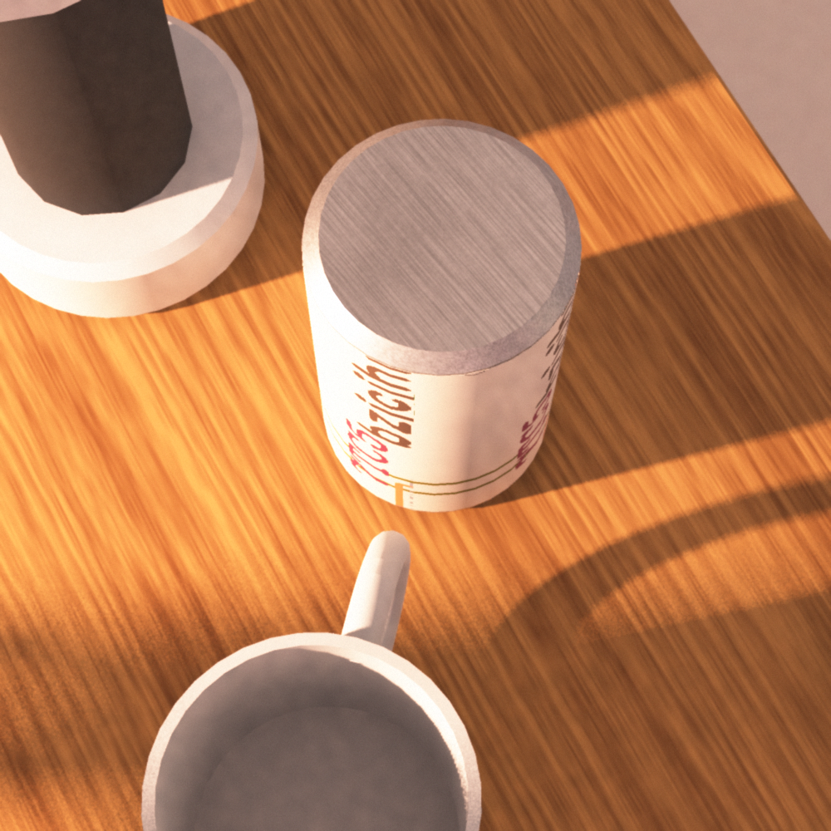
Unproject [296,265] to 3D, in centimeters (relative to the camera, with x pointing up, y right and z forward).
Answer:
(4.6, -3.6, 56.3)

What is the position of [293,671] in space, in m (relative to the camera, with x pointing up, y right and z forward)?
(-0.064, -0.031, 0.465)

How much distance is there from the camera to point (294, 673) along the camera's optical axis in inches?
18.41

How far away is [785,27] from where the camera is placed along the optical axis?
5.409ft

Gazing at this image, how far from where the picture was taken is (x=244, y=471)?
54.2cm

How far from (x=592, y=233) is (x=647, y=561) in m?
0.10

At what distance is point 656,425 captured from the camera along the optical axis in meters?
0.55

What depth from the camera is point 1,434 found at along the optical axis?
21.48 inches

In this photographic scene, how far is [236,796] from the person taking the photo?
1.664 ft

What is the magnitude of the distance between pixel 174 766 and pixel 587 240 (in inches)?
8.38

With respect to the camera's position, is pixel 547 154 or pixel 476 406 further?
pixel 547 154

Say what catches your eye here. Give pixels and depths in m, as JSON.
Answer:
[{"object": "mug", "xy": [318, 731], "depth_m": 0.513}]

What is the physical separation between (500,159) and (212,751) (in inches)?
6.89

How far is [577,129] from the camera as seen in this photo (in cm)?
57.9

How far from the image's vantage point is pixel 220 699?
0.46 meters

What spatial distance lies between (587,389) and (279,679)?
139 mm

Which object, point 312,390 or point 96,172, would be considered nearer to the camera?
point 96,172

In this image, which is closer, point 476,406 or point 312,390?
point 476,406
